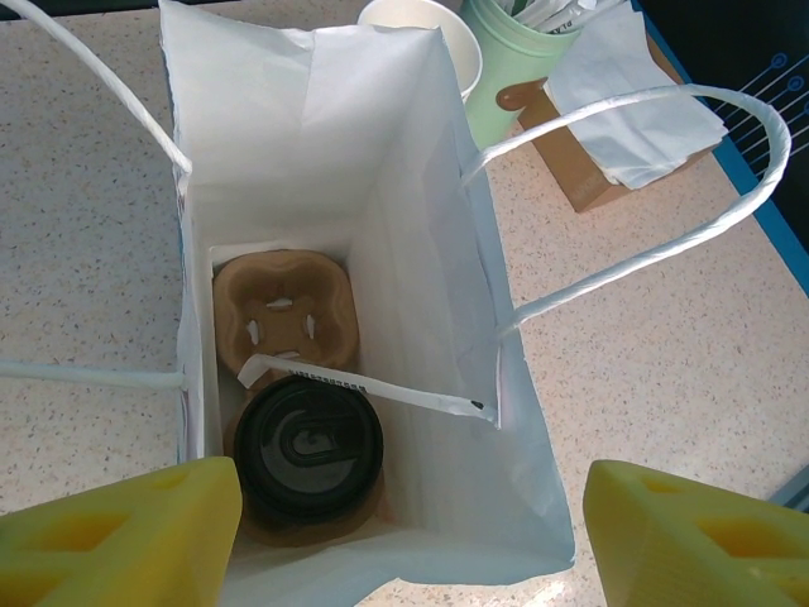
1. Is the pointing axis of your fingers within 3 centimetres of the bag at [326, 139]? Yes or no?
no
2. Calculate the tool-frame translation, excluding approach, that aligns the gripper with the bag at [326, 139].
4.5 centimetres left, 3.3 centimetres up
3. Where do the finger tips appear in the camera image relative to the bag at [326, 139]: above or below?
below
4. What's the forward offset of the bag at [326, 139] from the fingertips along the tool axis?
approx. 19.6 centimetres
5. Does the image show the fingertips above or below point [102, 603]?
above
